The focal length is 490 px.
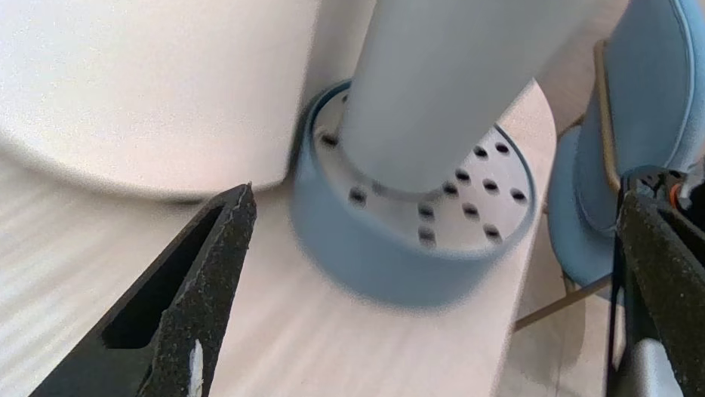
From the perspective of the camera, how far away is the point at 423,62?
0.182 meters

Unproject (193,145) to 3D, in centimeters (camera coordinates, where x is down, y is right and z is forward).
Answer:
(-2.4, -7.0, 22.5)

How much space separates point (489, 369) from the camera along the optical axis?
0.241 metres

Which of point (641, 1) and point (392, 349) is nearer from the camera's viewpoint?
point (392, 349)

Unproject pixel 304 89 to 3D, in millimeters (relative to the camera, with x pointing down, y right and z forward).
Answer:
(-50, -21, 230)

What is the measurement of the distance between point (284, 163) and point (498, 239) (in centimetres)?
11.4

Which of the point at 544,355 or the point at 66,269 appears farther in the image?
the point at 544,355

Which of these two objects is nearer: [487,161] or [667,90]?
[487,161]

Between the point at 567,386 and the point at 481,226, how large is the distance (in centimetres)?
101.6

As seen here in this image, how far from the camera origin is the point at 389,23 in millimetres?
187

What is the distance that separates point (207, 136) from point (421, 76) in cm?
9.9

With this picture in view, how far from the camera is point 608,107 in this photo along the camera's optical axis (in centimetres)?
81.9

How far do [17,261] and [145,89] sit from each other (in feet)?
0.313

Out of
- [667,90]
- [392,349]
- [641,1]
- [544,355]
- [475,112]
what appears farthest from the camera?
[544,355]

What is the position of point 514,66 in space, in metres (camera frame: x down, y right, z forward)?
(-0.048, 0.058, 0.173)

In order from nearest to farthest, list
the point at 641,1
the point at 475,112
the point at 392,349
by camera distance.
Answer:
the point at 475,112
the point at 392,349
the point at 641,1

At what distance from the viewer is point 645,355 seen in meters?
0.318

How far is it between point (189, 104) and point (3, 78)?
0.086m

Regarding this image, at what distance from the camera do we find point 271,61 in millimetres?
202

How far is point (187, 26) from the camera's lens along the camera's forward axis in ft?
0.594

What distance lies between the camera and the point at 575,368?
3.570 ft

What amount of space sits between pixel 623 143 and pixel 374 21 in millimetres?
671

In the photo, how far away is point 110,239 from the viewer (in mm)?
238
